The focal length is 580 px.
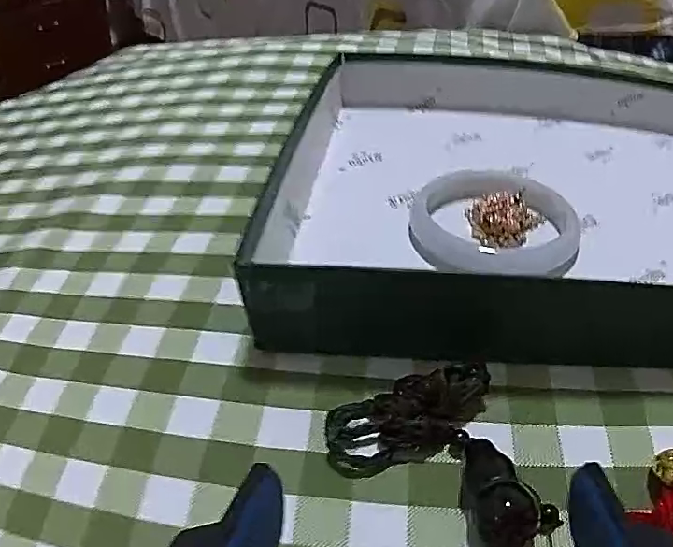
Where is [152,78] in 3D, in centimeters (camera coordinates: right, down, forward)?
(-14.8, -15.5, 42.3)

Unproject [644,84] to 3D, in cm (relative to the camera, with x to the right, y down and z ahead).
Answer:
(18.2, -12.1, 30.3)

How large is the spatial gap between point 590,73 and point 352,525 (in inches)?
11.51

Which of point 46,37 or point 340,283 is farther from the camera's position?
point 46,37

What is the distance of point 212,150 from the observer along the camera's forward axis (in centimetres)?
30.7

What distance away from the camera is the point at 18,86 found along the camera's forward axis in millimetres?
1793

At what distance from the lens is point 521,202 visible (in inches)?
9.14

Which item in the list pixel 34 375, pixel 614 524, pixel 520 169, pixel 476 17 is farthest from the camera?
pixel 476 17

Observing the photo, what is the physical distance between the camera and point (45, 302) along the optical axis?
0.214 metres

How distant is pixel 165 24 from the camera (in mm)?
1591

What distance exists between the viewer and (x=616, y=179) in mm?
266

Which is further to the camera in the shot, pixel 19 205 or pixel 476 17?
pixel 476 17

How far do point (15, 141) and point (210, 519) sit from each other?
339 mm

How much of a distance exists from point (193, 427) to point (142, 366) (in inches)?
1.33

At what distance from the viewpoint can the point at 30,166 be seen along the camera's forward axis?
1.054ft

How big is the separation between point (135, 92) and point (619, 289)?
0.374 meters

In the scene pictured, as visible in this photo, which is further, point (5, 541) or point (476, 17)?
point (476, 17)

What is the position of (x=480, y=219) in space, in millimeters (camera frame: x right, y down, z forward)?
(57, -22, 224)

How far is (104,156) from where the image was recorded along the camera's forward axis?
316mm

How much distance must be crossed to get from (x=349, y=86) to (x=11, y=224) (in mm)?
206

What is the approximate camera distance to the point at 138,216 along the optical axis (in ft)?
0.847

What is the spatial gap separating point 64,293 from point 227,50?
300 millimetres

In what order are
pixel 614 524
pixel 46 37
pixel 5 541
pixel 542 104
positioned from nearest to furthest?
pixel 614 524, pixel 5 541, pixel 542 104, pixel 46 37
